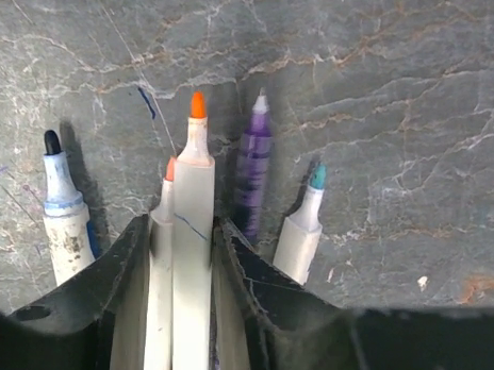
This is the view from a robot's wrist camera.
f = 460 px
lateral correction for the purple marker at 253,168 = right
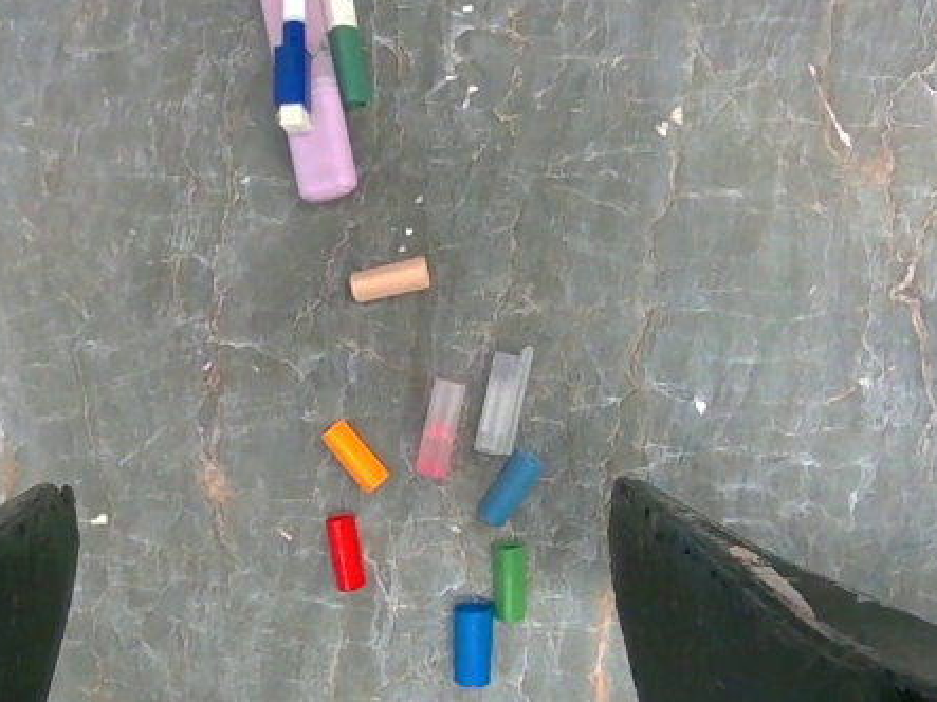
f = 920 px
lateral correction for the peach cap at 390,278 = right
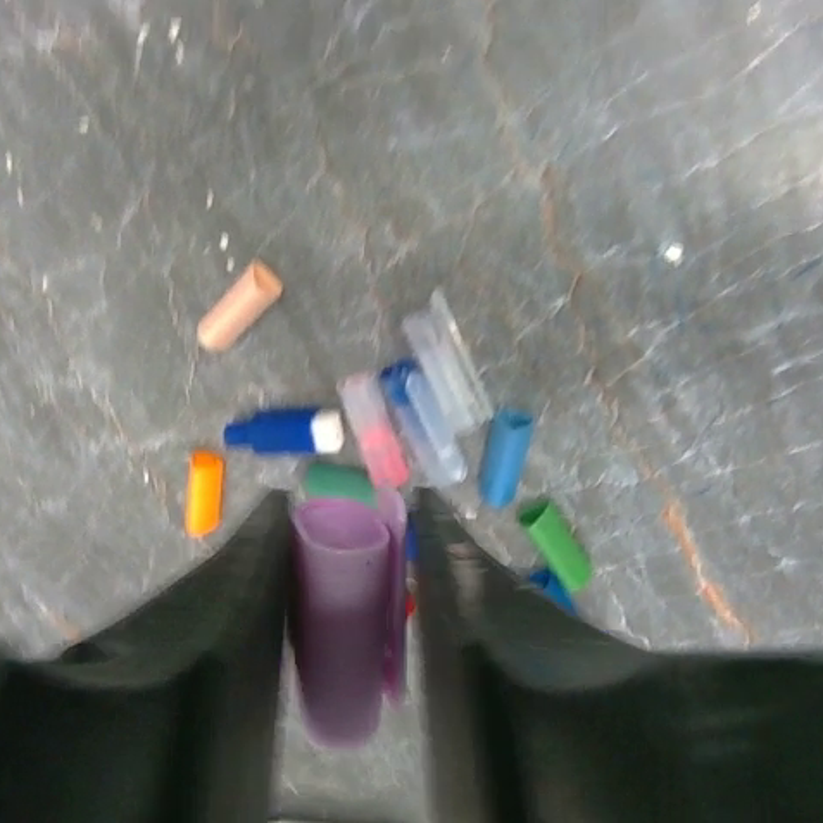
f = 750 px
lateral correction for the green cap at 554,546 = right
